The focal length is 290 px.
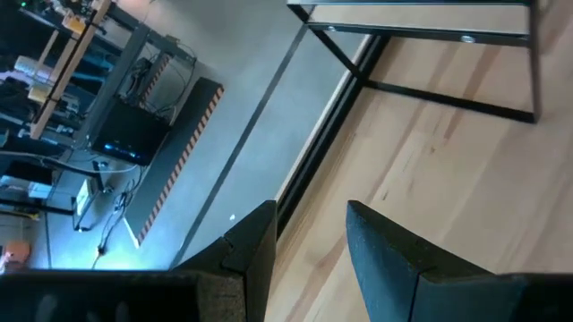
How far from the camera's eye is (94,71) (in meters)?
2.748

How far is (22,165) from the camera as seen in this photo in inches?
138.93

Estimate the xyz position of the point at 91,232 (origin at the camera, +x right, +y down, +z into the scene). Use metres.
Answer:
(-2.132, 0.746, 3.112)

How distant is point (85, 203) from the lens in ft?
10.396

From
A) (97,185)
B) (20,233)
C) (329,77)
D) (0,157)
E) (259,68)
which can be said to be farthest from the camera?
(20,233)

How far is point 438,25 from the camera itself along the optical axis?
0.209 metres

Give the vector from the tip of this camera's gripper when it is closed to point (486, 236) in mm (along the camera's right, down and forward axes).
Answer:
(178, 50, 162)

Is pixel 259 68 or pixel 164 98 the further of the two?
pixel 164 98

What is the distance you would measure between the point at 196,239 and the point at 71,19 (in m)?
2.045

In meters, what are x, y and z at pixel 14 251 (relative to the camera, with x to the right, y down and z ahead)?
(-3.930, 1.271, 4.124)

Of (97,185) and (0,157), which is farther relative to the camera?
(97,185)

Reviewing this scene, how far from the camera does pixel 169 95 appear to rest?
2.987m

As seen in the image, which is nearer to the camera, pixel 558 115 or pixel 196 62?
pixel 558 115

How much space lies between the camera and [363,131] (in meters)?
0.394

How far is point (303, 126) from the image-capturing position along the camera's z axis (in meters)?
1.696

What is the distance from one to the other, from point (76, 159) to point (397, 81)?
3.746m

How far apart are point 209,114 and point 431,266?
2.488 meters

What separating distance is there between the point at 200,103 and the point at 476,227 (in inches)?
100.39

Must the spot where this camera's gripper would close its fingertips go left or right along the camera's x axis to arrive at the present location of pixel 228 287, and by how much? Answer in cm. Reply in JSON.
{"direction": "left", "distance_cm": 2.0}

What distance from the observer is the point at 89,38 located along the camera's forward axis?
2306 mm

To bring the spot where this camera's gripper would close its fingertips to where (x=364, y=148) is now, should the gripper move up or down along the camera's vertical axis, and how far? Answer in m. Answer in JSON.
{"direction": "up", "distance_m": 0.039}

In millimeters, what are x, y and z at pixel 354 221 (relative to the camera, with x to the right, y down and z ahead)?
(21, 19, 93)

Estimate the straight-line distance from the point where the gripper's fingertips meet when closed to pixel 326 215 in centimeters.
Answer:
28.6

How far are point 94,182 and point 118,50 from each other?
1.488m

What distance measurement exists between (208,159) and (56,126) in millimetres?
1769

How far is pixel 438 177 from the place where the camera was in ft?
1.038

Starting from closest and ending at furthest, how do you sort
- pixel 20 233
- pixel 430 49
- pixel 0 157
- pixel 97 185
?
pixel 430 49
pixel 0 157
pixel 97 185
pixel 20 233
